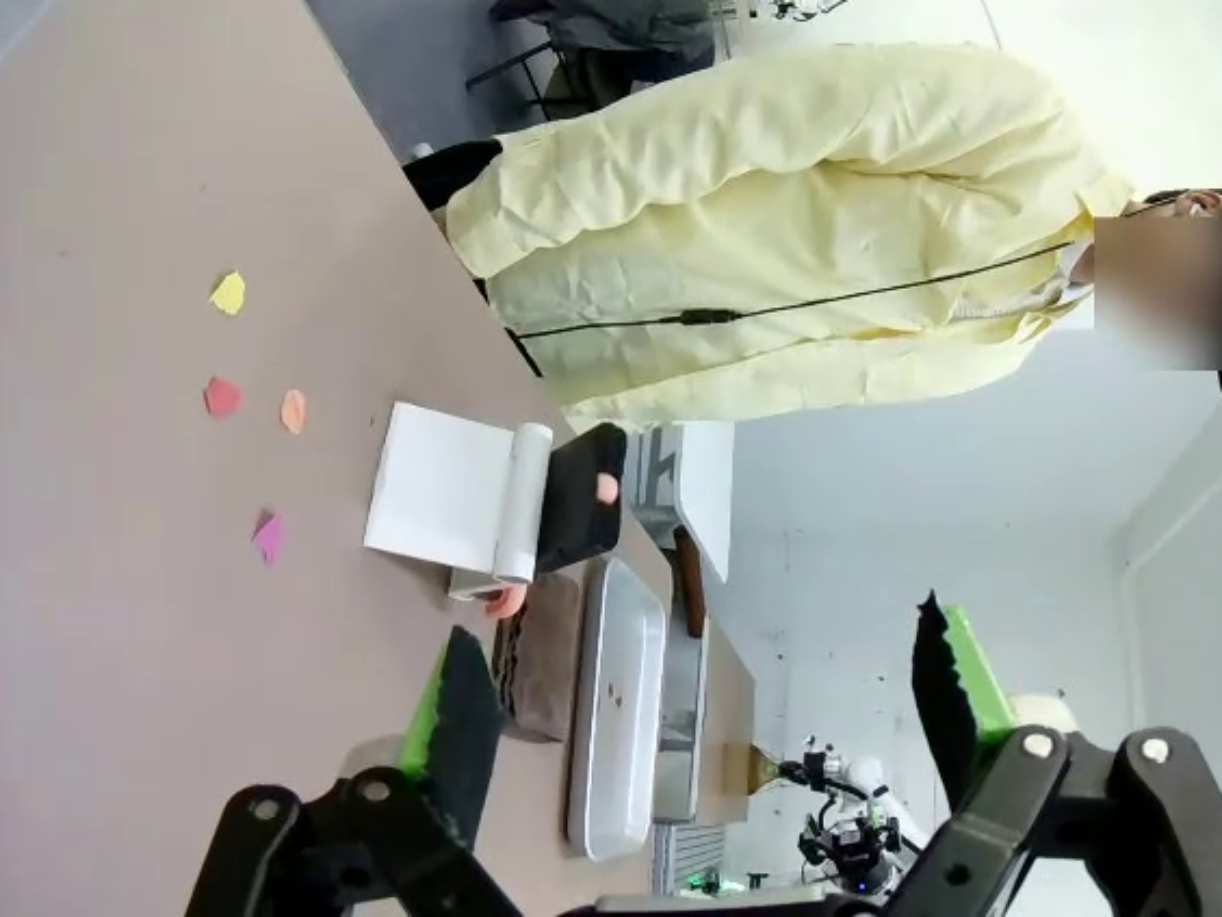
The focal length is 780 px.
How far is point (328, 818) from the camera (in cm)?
9.2
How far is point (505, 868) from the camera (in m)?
0.623
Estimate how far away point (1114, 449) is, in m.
3.549
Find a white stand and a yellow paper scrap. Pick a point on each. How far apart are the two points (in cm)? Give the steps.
White stand: at (460, 484), depth ≈ 50.2 cm
Yellow paper scrap: at (230, 293), depth ≈ 34.3 cm
Difference across the image ≈ 13.0 cm
Depth difference = 50.2 − 34.3 = 15.9 cm
Total distance = √(difference across the image² + depth difference²) = √(13.0² + 15.9²) = 20.5 cm
